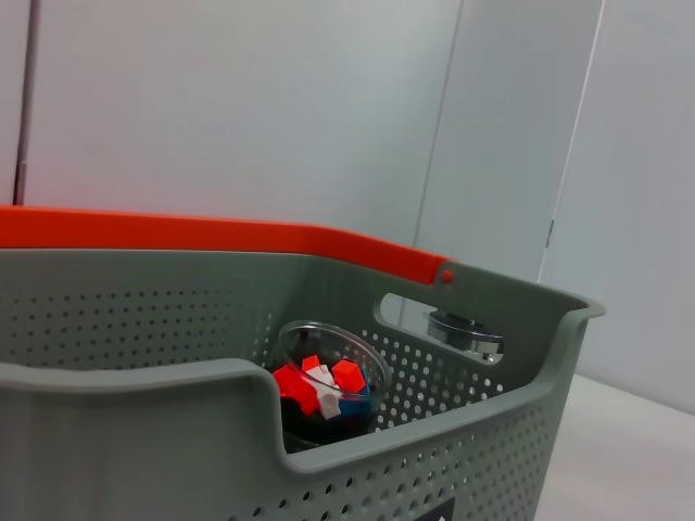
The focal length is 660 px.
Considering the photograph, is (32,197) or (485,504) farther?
(32,197)

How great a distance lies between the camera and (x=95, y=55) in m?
0.40

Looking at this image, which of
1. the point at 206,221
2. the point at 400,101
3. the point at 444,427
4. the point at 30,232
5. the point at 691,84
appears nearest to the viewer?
the point at 444,427

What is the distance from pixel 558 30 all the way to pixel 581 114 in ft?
0.54

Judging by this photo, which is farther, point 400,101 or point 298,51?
point 400,101

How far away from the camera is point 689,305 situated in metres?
0.87

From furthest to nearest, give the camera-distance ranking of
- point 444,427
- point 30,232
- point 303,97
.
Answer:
1. point 303,97
2. point 30,232
3. point 444,427

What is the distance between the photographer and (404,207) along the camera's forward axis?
0.67 metres

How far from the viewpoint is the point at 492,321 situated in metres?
0.45

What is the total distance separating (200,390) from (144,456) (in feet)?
0.07

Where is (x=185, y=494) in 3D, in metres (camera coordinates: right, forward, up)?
(-0.043, 0.185, -0.064)

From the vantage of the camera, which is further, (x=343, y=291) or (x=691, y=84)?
(x=691, y=84)

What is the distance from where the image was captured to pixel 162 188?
0.46 m

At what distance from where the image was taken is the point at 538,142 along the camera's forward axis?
2.849 feet

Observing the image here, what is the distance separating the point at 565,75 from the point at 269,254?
56.3 centimetres

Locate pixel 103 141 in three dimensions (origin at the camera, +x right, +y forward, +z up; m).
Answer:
(-0.148, 0.418, 0.077)

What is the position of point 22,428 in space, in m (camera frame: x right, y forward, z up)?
(-0.074, 0.155, -0.038)

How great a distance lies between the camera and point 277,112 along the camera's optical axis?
0.51 metres

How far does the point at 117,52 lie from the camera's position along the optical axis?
40.9cm

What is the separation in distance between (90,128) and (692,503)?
0.58m

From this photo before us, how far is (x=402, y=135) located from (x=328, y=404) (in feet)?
1.13

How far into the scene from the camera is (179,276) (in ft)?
1.51
